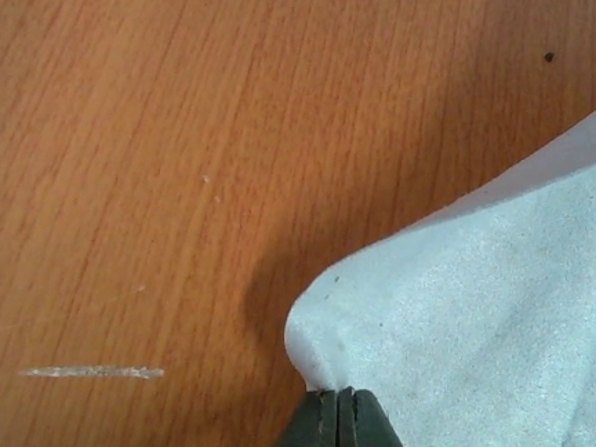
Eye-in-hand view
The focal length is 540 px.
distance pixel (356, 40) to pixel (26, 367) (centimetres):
9
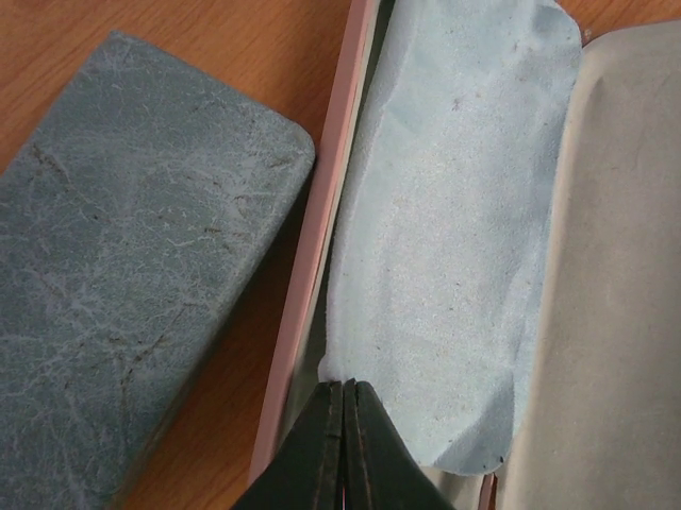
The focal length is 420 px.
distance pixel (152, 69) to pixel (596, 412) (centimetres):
16
